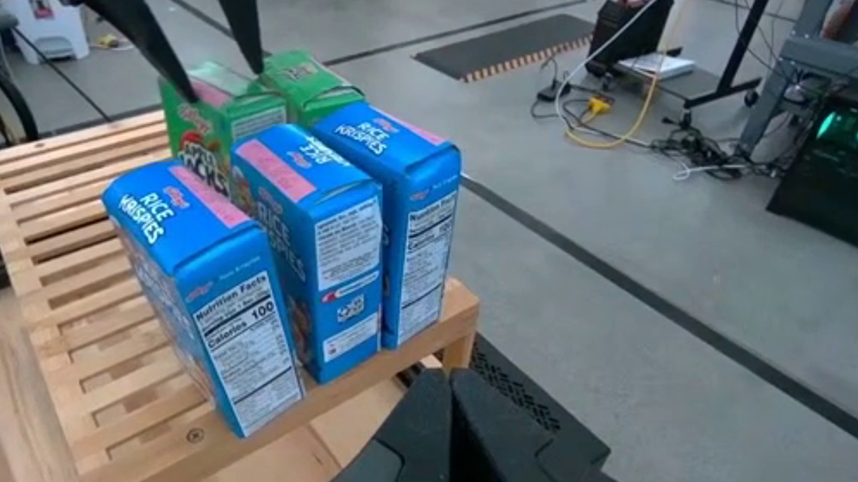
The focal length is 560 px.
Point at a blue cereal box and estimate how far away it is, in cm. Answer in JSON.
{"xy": [197, 247], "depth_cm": 21.3}
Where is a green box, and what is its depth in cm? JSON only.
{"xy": [316, 90], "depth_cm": 31.8}
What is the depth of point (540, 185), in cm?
241.5
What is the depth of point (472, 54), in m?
3.56
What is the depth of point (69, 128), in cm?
270.5
